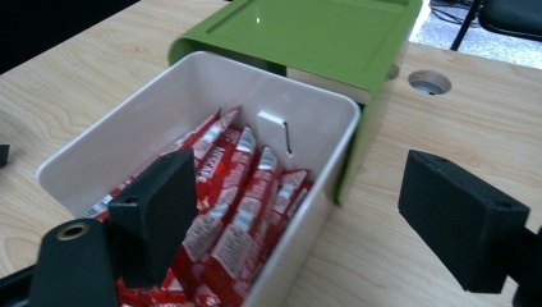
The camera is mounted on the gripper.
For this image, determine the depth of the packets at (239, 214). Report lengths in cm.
around 16.0 centimetres
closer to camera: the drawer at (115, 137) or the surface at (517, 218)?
the surface at (517, 218)
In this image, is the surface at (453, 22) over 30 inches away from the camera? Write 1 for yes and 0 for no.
1
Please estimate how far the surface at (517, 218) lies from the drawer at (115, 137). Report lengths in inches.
around 7.6 inches
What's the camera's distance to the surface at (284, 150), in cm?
around 22.8 centimetres
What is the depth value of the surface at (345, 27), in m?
around 0.197 metres
